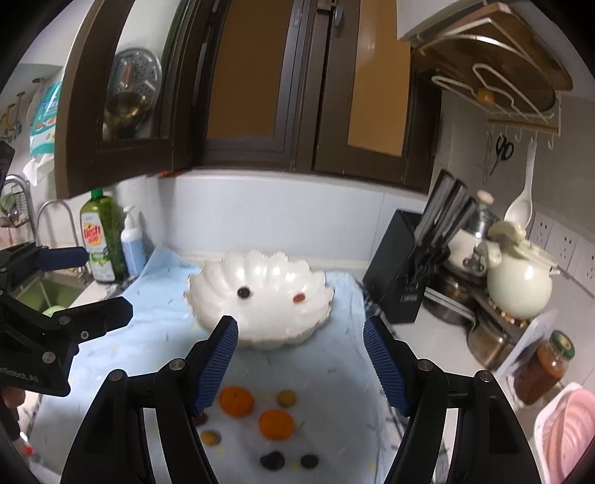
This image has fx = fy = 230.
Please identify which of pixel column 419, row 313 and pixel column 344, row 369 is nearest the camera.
Pixel column 344, row 369
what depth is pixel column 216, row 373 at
About 82 millimetres
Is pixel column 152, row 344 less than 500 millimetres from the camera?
Yes
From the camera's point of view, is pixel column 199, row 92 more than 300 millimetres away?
Yes
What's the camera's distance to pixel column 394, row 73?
About 440 millimetres
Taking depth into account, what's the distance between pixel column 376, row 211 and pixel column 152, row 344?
About 560 millimetres
